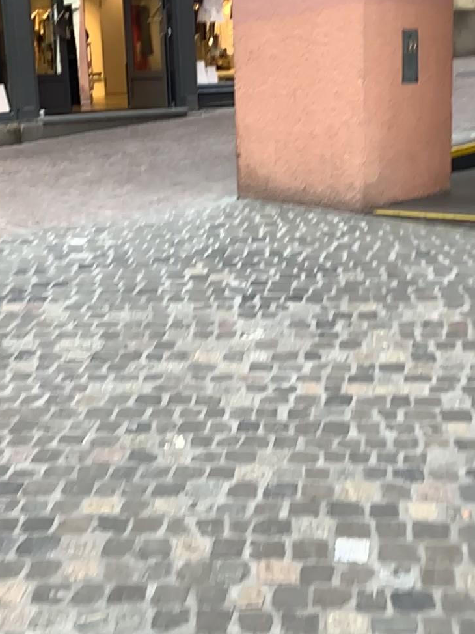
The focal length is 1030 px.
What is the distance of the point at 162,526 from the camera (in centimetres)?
276

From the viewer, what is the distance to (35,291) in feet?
15.5

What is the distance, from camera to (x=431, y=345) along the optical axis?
152 inches

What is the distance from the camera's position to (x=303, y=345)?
3.91 meters

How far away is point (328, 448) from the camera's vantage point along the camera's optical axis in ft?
10.2

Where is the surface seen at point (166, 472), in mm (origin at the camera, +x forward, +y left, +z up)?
(3034, 207, -457)

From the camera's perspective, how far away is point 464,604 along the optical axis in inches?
92.9

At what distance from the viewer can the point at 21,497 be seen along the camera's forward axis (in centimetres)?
294

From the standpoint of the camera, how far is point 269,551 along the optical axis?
2.61m

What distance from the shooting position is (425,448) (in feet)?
10.2
